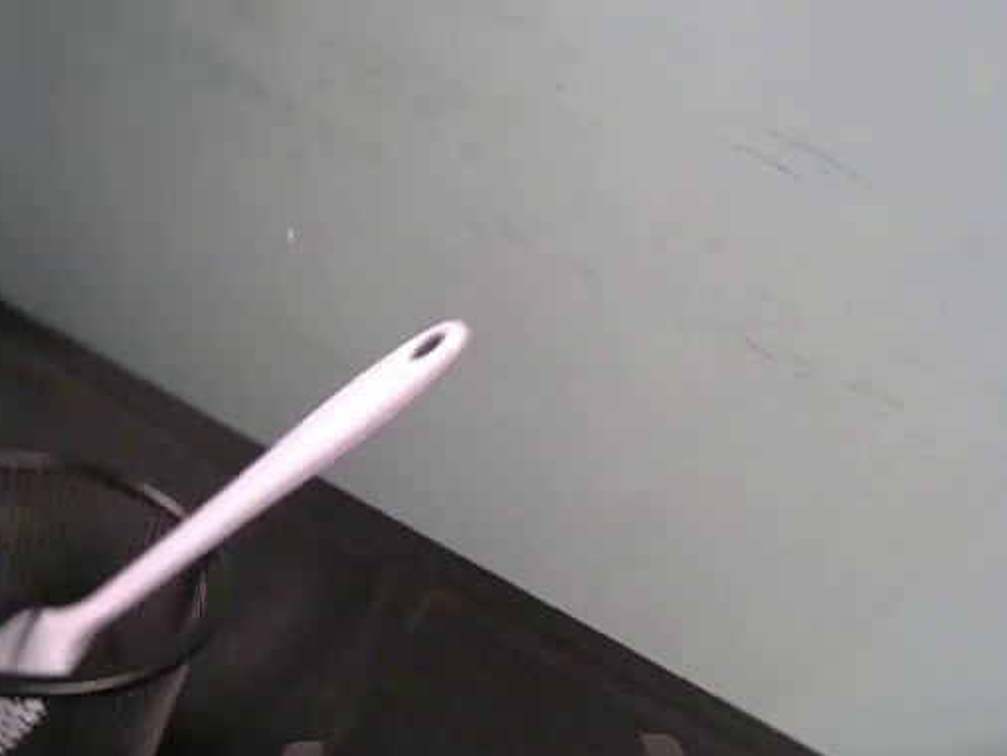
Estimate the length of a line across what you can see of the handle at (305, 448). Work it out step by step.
Physical span ≈ 14.1 cm
Opposite edges: (74, 622), (468, 327)
Span in pixels = √((468 - 74)² + (622 - 327)²) = 492 px
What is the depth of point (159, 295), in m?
0.817
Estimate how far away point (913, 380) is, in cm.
63.6
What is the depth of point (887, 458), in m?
0.662
